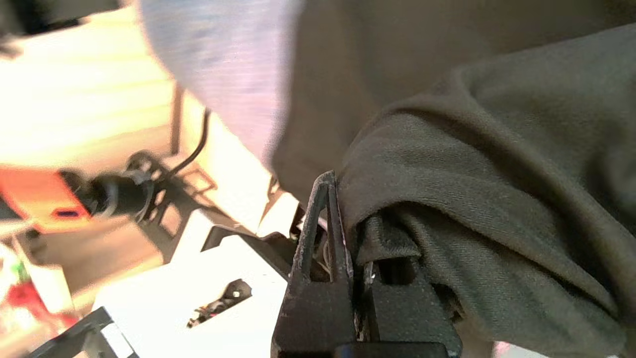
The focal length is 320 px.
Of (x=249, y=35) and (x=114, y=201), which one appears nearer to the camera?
(x=249, y=35)

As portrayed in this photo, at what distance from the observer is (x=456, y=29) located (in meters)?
0.204

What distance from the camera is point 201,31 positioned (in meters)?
0.385

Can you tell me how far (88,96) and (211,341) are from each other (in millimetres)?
1324

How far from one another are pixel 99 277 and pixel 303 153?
5.879 feet

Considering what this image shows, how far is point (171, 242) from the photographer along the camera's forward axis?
631 mm

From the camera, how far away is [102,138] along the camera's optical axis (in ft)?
4.637

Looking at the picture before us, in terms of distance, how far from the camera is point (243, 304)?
0.438 m

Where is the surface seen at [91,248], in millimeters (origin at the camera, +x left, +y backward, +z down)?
(1089, -1511, 326)

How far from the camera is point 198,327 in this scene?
375 millimetres

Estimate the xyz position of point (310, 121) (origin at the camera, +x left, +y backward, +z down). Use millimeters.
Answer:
(9, -304, -56)

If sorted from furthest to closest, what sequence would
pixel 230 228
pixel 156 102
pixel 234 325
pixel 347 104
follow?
pixel 156 102 > pixel 230 228 > pixel 234 325 > pixel 347 104

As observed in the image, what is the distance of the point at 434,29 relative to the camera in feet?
0.703

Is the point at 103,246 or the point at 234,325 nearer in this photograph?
the point at 234,325

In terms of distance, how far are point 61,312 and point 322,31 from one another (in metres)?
1.519

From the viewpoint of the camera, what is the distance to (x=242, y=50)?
34.4 cm

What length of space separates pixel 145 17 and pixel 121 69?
3.372 ft

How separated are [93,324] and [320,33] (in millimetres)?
369

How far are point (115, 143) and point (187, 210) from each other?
1.127m

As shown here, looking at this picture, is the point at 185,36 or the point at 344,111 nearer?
the point at 344,111

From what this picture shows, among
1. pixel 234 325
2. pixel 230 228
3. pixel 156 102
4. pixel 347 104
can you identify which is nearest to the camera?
pixel 347 104

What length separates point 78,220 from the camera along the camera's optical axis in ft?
1.742

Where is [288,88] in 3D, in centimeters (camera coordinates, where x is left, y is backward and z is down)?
(3.0, -31.2, -8.9)
